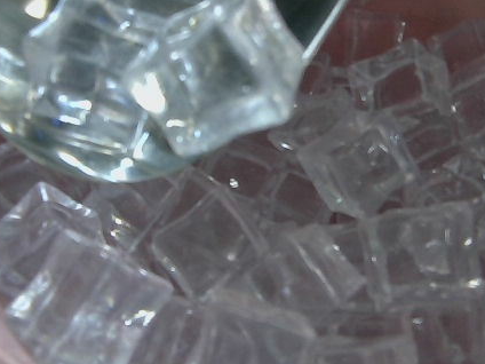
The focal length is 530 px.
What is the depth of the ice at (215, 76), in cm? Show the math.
True size ≈ 4.2 cm
Opposite edges: (152, 116), (288, 32)
Size in pixels = sqrt((288 - 152)^2 + (116 - 32)^2) = 160 px
Distance from the camera = focal length * true size / size in pixels = 530 * 4.2 / 160 = 13.9 cm
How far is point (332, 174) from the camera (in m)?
0.180
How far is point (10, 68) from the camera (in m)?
0.140
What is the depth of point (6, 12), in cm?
14.7
